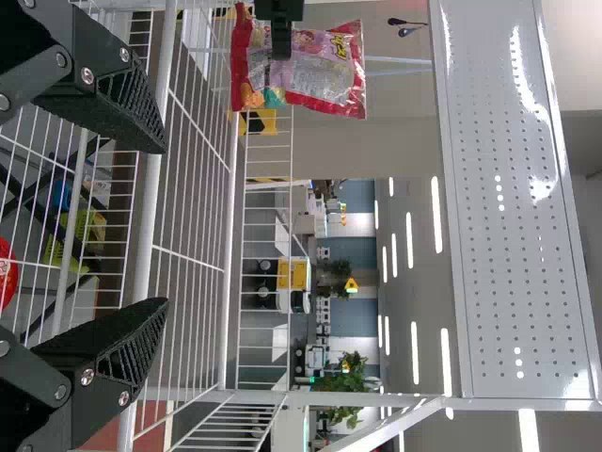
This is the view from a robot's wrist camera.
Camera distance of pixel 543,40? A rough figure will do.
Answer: About 63 cm from the camera.
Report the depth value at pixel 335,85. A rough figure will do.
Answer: 57 cm or so.
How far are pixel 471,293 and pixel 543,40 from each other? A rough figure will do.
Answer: Estimated: 46 cm.
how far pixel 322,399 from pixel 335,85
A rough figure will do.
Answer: Around 46 cm.
